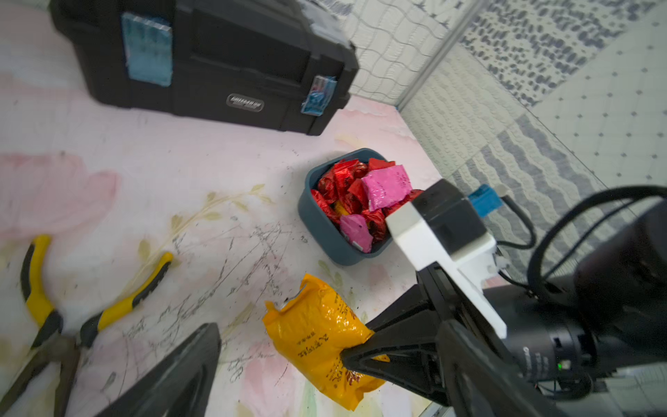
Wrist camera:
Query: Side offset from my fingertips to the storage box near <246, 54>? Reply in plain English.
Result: Should be 119 millimetres to the left.
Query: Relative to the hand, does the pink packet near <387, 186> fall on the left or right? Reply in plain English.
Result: My answer: right.
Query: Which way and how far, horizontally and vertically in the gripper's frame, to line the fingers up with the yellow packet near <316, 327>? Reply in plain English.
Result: The in-plane displacement from the gripper axis to the yellow packet near <316, 327> amounts to 9 millimetres to the left and 63 millimetres down.
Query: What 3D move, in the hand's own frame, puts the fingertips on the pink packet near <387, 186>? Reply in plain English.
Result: The TCP reaches the pink packet near <387, 186> after a tool-frame translation of 101 millimetres to the right, 68 millimetres down and 306 millimetres forward.
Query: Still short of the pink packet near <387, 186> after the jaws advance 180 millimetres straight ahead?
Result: Yep.
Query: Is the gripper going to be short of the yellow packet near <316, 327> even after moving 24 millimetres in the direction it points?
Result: Yep.
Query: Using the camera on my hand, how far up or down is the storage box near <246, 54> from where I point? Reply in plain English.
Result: Estimate: 115 millimetres up.
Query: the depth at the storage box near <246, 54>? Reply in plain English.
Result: 341 millimetres from the camera.
